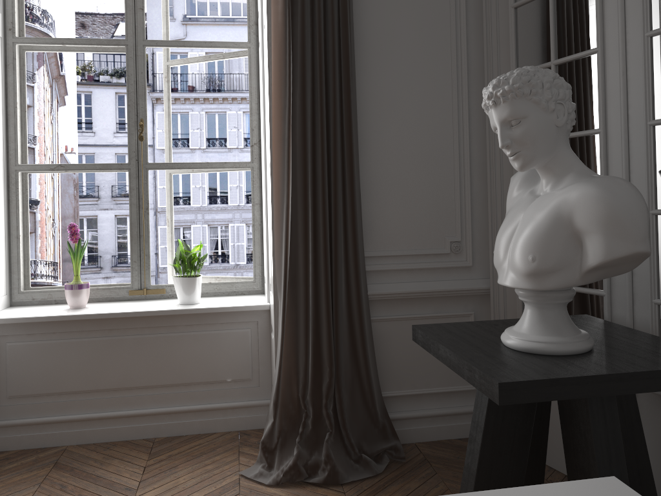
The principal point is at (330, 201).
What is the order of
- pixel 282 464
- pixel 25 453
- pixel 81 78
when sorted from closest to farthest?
pixel 282 464
pixel 25 453
pixel 81 78

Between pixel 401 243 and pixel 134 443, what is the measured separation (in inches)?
68.9

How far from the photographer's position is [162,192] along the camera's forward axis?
6189 millimetres

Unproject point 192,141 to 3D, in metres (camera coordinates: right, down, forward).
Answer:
(-1.51, -0.66, 6.26)

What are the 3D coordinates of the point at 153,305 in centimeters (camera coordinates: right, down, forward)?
(-98, 58, 318)

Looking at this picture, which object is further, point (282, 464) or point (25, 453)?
point (25, 453)

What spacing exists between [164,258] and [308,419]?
12.9 ft

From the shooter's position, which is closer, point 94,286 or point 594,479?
point 594,479

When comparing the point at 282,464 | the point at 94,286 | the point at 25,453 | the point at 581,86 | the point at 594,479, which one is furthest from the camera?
the point at 94,286

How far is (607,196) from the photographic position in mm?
1621

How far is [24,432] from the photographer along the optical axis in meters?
2.96

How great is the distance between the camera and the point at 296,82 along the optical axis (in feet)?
9.07

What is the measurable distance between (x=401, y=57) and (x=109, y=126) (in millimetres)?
4128

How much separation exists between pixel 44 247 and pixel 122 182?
101cm

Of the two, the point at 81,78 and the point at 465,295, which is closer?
the point at 465,295

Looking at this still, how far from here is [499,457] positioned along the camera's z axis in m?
1.85

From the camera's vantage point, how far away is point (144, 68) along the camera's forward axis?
134 inches

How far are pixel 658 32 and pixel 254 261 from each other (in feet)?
7.82

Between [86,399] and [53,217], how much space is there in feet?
11.0

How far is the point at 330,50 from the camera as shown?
2.77 metres

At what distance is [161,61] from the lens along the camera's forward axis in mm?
6200

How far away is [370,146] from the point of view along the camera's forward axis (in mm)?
2936

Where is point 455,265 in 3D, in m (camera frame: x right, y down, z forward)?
(0.65, 0.34, 2.98)
